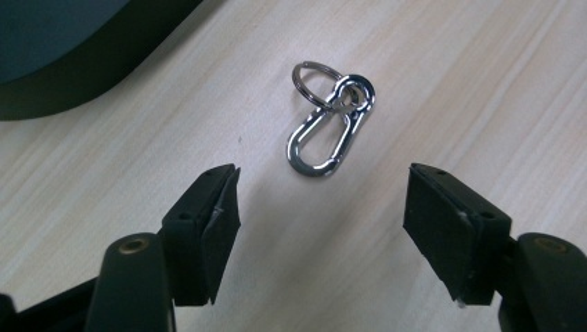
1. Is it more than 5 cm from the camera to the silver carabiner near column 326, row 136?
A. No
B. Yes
B
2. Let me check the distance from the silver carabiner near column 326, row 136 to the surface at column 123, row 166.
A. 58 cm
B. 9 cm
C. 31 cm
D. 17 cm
B
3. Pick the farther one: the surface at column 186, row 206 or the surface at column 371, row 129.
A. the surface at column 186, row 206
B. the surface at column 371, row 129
B
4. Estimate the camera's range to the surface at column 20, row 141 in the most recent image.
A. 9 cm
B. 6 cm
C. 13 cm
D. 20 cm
C
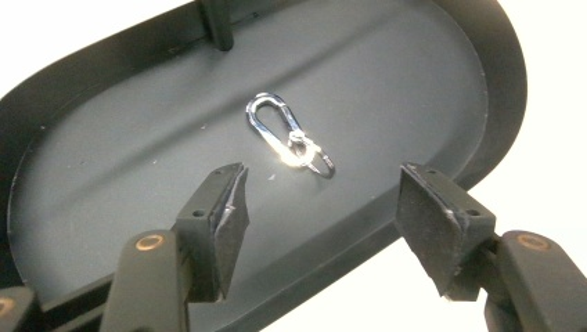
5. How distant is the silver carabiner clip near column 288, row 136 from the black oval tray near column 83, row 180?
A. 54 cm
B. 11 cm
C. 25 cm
B
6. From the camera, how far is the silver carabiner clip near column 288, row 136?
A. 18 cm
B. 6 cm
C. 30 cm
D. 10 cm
A
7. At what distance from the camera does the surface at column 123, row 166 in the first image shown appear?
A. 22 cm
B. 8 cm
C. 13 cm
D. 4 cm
C
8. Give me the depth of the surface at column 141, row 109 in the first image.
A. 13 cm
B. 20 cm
A
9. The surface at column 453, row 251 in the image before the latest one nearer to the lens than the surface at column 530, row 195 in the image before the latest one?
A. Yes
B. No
A
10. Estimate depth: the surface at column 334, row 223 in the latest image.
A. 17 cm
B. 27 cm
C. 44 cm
A
